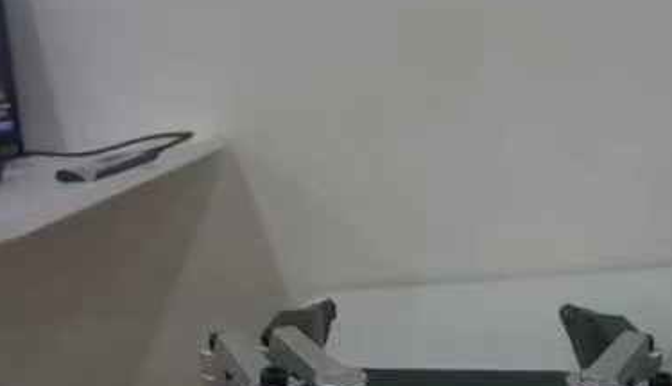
Operator: Guess how far the point at (x=581, y=187) is from the lens. Use cm. Tell me briefly.
Robot: The point at (x=581, y=187) has a depth from the camera of 63.7 cm.
Operator: Guess how far the point at (x=509, y=322) is from the lens. Use cm. Tell me briefly.
Robot: The point at (x=509, y=322) has a depth from the camera of 57.6 cm.
Operator: Guess how far the point at (x=574, y=112) is from the lens. Use cm. Tell me briefly.
Robot: The point at (x=574, y=112) has a depth from the camera of 62.2 cm.
Operator: Guess how far the point at (x=90, y=92) is from the lens. Use cm. Tell me briefly.
Robot: The point at (x=90, y=92) has a depth from the camera of 76.6 cm.
Operator: Guess how far the point at (x=432, y=241) is from the lens. Use cm. Tell me briefly.
Robot: The point at (x=432, y=241) has a depth from the camera of 69.6 cm.
